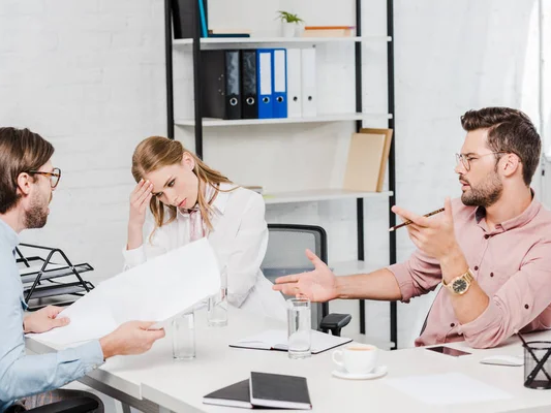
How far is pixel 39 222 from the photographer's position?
2307 millimetres

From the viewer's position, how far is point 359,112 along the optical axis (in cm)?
436

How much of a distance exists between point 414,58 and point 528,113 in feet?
2.30

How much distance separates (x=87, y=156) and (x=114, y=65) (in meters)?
0.39

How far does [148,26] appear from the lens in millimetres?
3925

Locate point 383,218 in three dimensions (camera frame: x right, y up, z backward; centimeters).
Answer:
(51, -6, -449)

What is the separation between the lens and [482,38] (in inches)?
182

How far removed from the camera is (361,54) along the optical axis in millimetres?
4344

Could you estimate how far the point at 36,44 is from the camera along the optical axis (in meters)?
3.73

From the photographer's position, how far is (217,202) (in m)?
3.17

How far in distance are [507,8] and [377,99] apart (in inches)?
33.3

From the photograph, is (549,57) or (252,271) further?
(549,57)

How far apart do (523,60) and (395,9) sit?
77 centimetres

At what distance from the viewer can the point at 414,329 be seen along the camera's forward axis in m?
4.66

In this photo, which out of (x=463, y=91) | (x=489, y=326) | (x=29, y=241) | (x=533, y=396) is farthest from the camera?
(x=463, y=91)

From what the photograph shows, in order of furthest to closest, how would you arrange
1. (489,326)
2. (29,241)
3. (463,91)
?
(463,91), (29,241), (489,326)

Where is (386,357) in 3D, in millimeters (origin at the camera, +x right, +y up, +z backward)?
(250, -342, -2151)

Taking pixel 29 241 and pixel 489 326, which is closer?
pixel 489 326

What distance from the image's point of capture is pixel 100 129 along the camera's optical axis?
386cm

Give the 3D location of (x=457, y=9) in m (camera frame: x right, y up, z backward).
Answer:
(0.87, 0.94, -4.55)

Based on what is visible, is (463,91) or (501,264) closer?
(501,264)

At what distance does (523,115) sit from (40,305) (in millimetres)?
1511

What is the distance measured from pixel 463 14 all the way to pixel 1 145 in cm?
292
